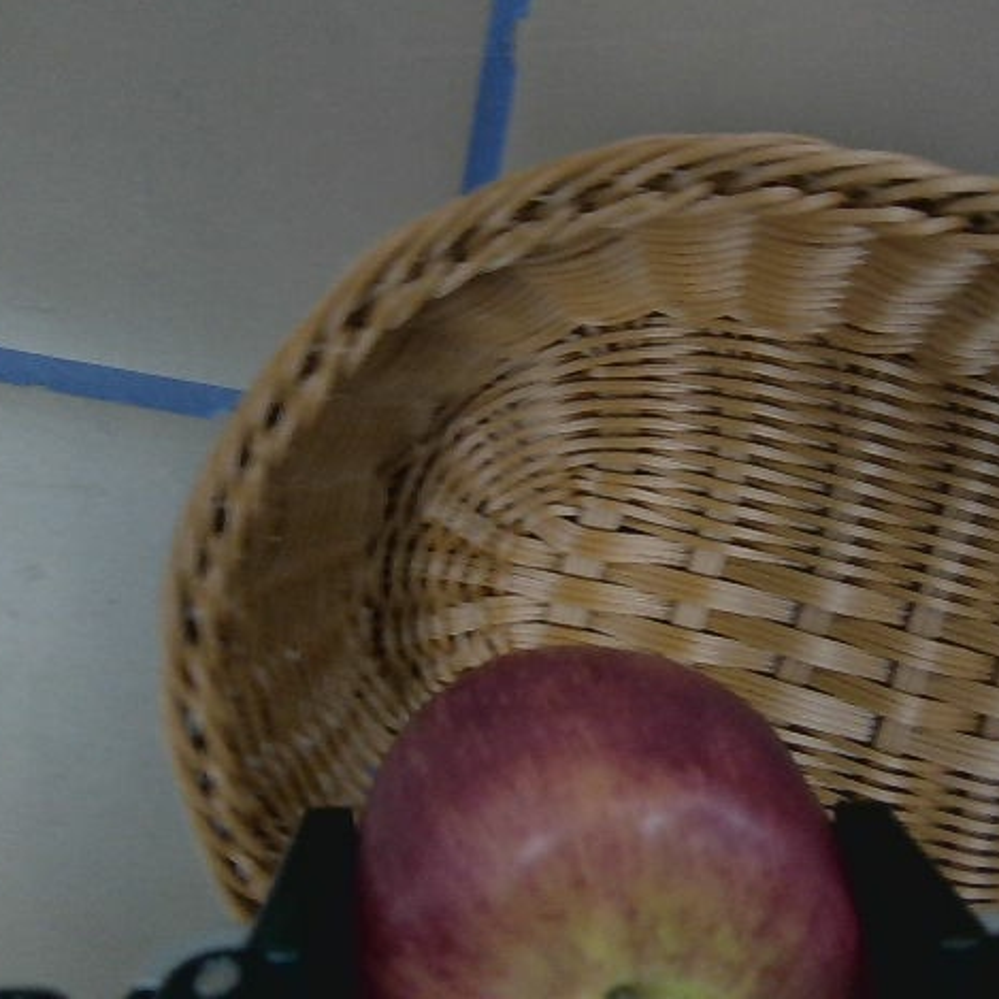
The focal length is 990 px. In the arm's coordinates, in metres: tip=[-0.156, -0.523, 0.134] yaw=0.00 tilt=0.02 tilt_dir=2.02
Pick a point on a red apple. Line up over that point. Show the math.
Red apple: pixel (591, 827)
Where the gripper would land: (564, 651)
Gap right in the image: about -0.002 m
Gap up in the image: about 0.022 m (measured in the arm's xy plane; from this camera angle, the point appears below the landing spot)
Image right, in the arm's axes = (cos(yaw), sin(yaw)) = (cos(0.00), sin(0.00)) = (1.000, 0.000)
Image up, in the arm's axes = (-sin(yaw), cos(yaw)) = (0.000, 1.000)
Move = gap right * image right + gap up * image up = -0.002 * (1.000, 0.000) + 0.022 * (0.000, 1.000) = (-0.002, 0.022) m
Goal = tip + move = (-0.156, -0.523) + (-0.002, 0.022) = (-0.158, -0.501) m
Distance to move = sqrt((-0.002)^2 + 0.022^2) = 0.022 m
Already lined up (within 0.02 m)? 0.022 >= 0.02, so no
